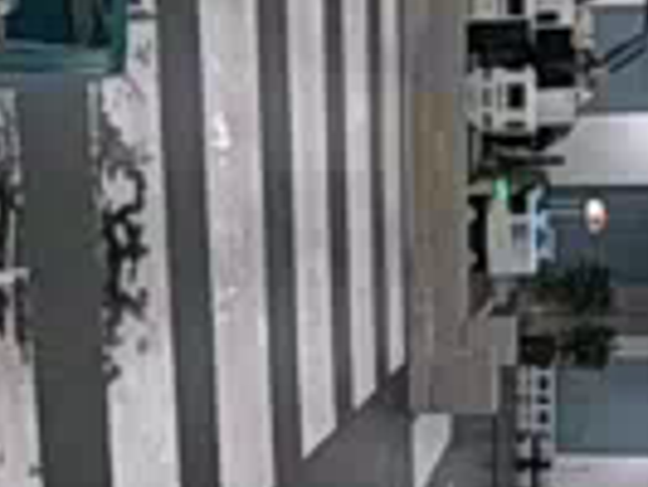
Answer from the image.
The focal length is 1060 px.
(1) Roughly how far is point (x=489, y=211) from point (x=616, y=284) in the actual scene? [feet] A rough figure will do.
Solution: 18
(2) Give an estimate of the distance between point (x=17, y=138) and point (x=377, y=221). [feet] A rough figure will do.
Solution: 12
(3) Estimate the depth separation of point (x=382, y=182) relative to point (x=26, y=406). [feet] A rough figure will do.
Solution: 12
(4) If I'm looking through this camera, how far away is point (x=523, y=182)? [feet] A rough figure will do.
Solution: 31
